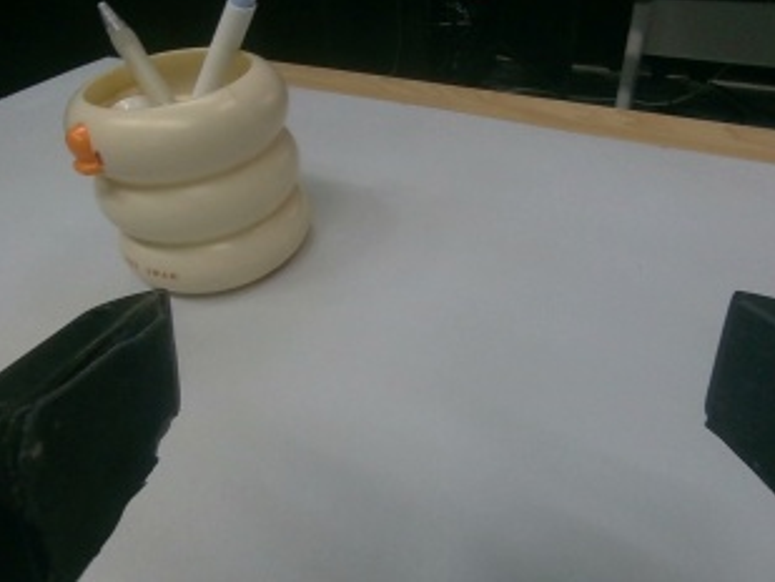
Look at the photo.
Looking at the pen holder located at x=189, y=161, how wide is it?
around 0.095 m

